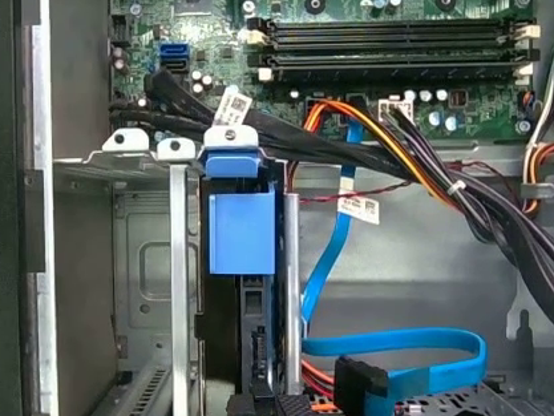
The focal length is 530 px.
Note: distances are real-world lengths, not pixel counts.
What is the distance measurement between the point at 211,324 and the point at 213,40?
0.192 meters

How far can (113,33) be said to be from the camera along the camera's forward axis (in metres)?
0.298

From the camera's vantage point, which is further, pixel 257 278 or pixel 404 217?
pixel 404 217

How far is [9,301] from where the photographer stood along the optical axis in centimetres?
15.1

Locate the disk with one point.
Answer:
[243, 231]

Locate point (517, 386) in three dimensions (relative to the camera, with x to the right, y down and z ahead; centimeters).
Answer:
(14.4, 10.7, 32.7)

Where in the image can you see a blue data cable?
(395, 340)

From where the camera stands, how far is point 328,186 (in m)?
0.327

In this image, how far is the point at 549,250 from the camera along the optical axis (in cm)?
23.9

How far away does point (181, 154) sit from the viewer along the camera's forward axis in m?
0.167

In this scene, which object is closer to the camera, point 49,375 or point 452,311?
point 49,375

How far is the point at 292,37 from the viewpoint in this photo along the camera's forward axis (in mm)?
303

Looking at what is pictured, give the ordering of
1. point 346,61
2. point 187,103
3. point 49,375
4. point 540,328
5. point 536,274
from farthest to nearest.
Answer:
point 346,61 > point 540,328 > point 187,103 > point 536,274 > point 49,375

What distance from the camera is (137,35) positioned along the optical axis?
30.5cm

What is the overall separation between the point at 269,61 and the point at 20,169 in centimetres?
17.7

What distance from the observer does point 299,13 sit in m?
0.311

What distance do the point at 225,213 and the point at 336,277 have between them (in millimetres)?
175

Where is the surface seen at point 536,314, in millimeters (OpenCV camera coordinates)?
(130, 54, 275)

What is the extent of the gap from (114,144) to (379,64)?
18.1 cm
